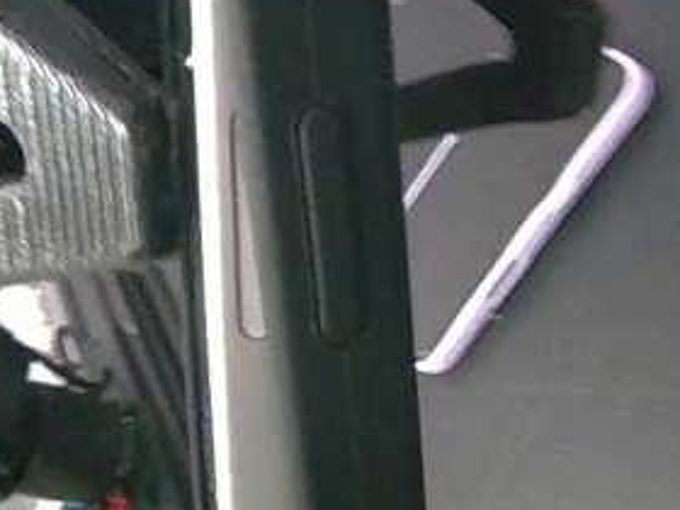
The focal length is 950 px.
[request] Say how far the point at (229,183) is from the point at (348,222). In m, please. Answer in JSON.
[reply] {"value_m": 0.010}
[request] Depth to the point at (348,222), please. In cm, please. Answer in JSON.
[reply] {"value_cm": 7.3}
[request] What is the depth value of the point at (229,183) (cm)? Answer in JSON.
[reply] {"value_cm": 7.6}
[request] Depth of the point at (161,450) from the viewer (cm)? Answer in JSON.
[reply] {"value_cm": 52.5}
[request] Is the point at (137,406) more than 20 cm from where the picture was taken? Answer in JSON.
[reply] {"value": true}
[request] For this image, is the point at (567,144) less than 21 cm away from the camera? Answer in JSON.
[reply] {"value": false}
